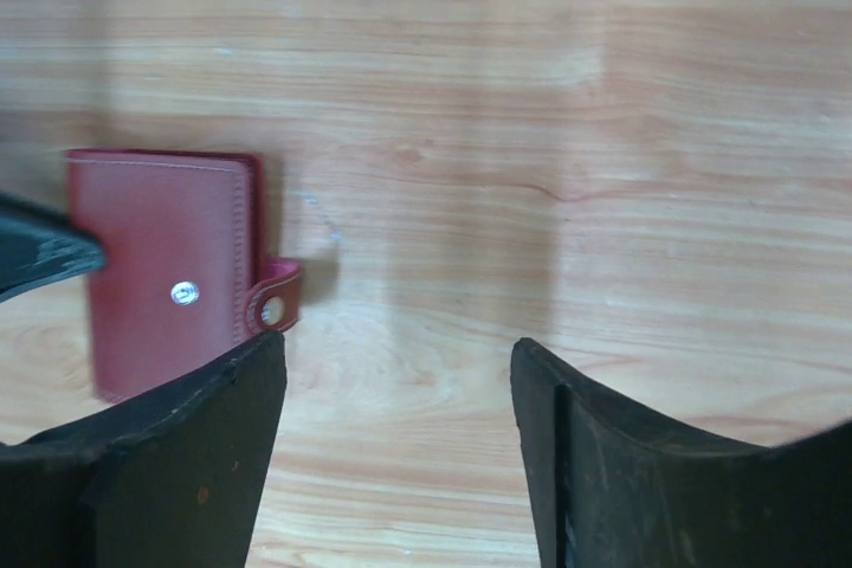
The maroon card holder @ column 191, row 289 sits 96 mm from the gripper's fingertips.
